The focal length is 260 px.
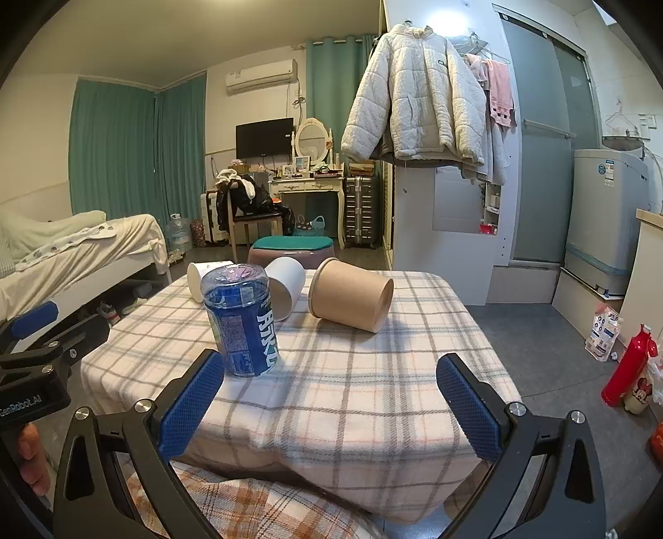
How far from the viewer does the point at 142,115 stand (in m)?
2.321

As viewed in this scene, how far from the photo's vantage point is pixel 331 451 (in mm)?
175

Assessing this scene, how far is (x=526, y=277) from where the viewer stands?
1.278 meters

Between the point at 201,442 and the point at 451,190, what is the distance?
1.585 metres

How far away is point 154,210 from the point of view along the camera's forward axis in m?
3.031

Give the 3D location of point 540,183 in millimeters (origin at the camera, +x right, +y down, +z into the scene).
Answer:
(1251, -568, 1066)

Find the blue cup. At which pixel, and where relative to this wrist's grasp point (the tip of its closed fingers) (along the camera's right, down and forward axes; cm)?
(245, 324), offset (-8.3, 0.7, 10.1)

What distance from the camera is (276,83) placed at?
2328mm

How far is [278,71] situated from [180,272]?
2424mm

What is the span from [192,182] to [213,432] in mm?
3633

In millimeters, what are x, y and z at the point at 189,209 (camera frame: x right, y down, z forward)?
(-1998, -978, 3124)

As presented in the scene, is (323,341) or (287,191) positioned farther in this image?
(287,191)

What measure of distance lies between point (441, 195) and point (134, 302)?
7.054ft

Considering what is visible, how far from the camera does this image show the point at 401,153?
36.79 inches

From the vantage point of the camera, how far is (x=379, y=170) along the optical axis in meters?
2.317

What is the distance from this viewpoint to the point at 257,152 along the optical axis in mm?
2653

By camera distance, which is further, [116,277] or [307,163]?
[307,163]

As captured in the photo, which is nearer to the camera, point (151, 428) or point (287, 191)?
point (151, 428)
